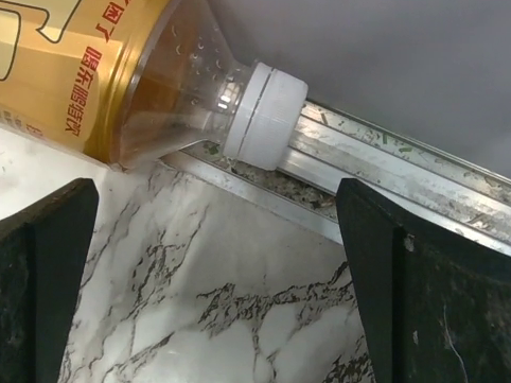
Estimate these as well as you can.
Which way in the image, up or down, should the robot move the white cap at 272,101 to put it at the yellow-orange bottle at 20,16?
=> up
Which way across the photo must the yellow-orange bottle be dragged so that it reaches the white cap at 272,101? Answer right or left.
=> right
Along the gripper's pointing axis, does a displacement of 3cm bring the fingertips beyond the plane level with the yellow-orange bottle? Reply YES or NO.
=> YES
